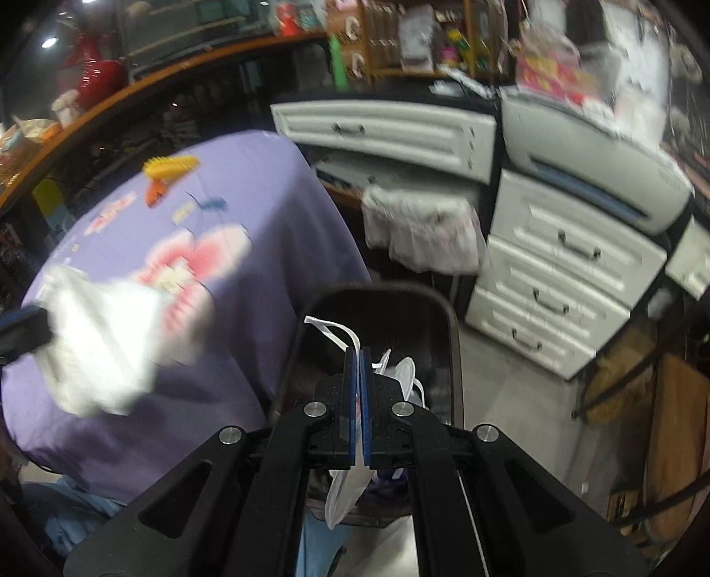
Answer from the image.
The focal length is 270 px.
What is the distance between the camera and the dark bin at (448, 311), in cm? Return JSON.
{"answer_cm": 33.9}
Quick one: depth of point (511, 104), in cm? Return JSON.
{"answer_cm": 33.9}
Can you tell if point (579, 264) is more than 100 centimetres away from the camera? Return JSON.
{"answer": false}
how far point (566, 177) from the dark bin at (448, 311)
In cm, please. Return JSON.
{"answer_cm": 36.1}
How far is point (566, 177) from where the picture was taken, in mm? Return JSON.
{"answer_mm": 365}
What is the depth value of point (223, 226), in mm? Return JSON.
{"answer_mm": 238}
